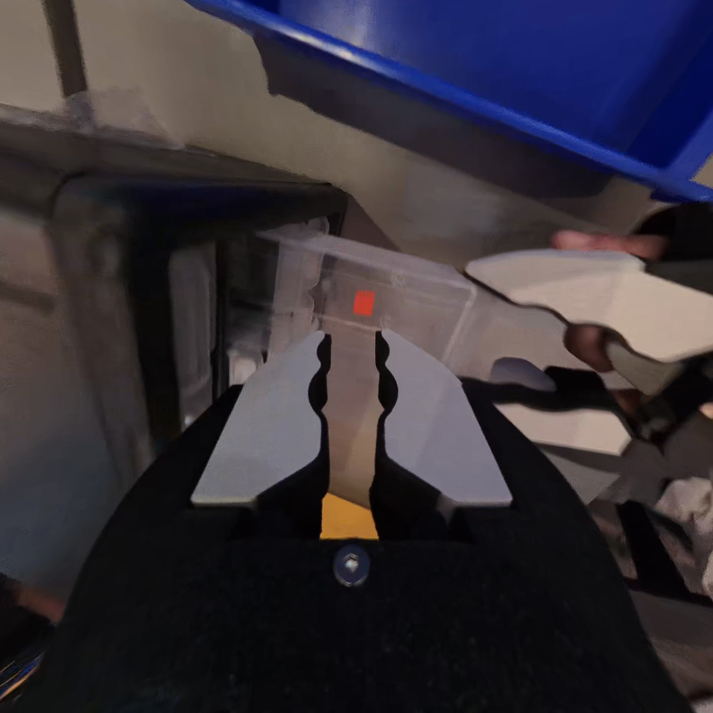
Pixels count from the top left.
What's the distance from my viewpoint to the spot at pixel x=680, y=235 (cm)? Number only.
10.6
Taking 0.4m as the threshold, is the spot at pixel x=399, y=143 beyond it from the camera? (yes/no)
No
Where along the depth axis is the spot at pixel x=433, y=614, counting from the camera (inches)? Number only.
1.7
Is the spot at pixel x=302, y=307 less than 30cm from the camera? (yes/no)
Yes
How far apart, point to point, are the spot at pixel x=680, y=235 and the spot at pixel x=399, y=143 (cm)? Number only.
18.0
